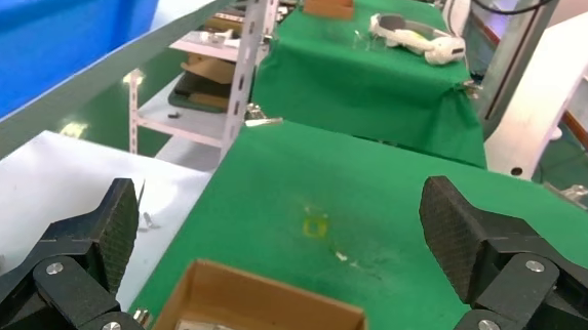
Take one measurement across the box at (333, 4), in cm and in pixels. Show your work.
Physical size: about 17.4 cm
Edges: (306, 0), (353, 8)
Apparent size = sqrt((353 - 306)^2 + (8 - 0)^2) = 48 px
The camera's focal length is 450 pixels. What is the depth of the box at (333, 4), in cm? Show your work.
Distance from the camera = focal length * physical size / apparent size = 450 * 17.4 / 48 = 163.1 cm
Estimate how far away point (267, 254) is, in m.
0.555
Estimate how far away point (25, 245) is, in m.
0.653
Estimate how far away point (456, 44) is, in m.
1.337
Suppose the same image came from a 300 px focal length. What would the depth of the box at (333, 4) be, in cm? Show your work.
Distance from the camera = focal length * physical size / apparent size = 300 * 17.4 / 48 = 108.8 cm
